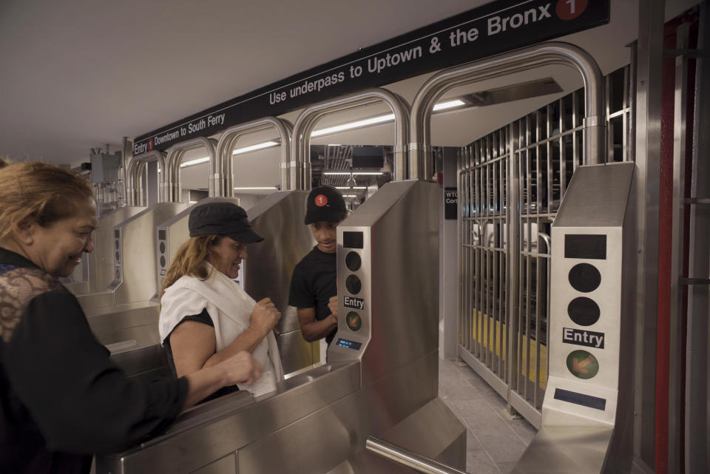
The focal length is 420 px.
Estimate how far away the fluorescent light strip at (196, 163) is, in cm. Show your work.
Opposite edges: (180, 165), (209, 158)
Real span ~ 38.0 cm
Apparent span = sqrt((209 - 180)**2 + (165 - 158)**2) = 30 px
Distance from the camera = focal length * real span / apparent span = 420 * 38.0 / 30 = 532.0 cm
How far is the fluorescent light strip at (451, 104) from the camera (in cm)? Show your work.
Opposite edges: (433, 109), (466, 102)
Real span ~ 23.6 cm
Apparent span = sqrt((466 - 433)**2 + (109 - 102)**2) = 34 px
Distance from the camera = focal length * real span / apparent span = 420 * 23.6 / 34 = 291.5 cm
